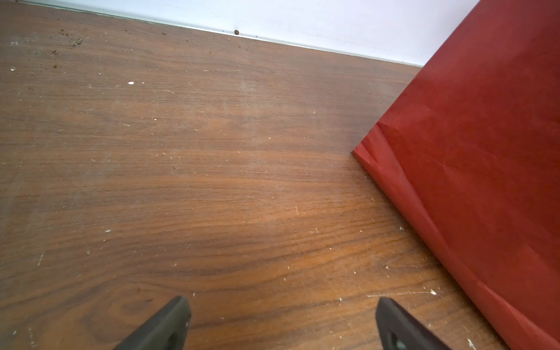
Operator: Tell me which of point x=327, y=274 and point x=439, y=272 sits nearer to the lens.
Robot: point x=327, y=274
Operator: In terms of depth, which comes first from the camera: point x=379, y=105 or point x=104, y=120?
Robot: point x=104, y=120
Operator: closer one? point x=416, y=51 / point x=51, y=169
Robot: point x=51, y=169
Operator: Find the depth of point x=173, y=286.
Robot: about 14.8 cm
